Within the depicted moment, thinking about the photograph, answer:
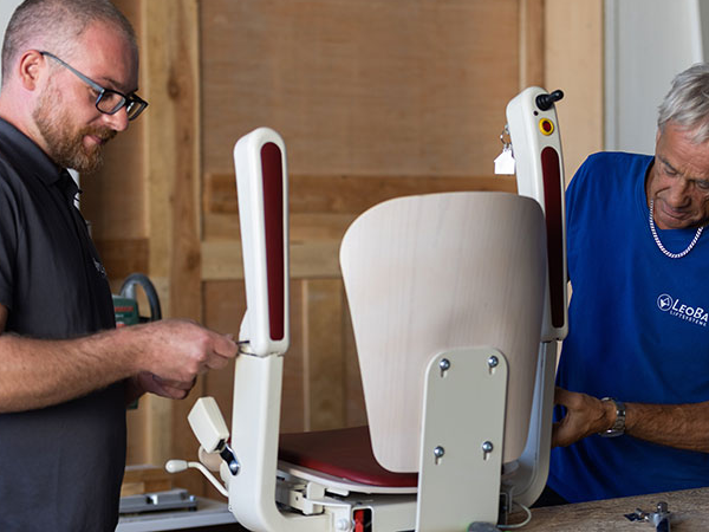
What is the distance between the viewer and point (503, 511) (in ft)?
5.68

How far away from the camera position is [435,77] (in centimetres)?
431

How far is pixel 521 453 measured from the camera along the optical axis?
171 cm

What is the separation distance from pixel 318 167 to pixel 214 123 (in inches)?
16.3

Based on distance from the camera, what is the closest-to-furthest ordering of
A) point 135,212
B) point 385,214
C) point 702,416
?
point 385,214
point 702,416
point 135,212

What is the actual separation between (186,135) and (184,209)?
240mm

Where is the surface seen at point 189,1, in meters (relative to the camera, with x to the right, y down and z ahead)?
(-0.53, -0.85, 3.84)

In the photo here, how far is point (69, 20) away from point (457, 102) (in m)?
2.72

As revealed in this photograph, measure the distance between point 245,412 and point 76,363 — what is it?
0.76 ft

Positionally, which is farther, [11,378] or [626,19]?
[626,19]

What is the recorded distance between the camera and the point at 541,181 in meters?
1.78

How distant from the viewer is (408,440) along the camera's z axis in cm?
158

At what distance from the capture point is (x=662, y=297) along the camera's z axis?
212 cm

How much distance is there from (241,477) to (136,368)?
8.1 inches

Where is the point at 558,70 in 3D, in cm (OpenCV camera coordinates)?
(76, -73, 442)

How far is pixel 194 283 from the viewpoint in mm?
3861

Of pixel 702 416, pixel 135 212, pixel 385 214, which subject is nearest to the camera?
pixel 385 214

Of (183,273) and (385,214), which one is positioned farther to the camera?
(183,273)

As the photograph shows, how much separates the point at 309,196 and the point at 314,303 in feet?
1.20

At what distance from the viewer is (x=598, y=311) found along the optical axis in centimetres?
218

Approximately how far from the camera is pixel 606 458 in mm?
2141

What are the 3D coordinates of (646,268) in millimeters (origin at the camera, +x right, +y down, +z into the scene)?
(529, 5, 2137)
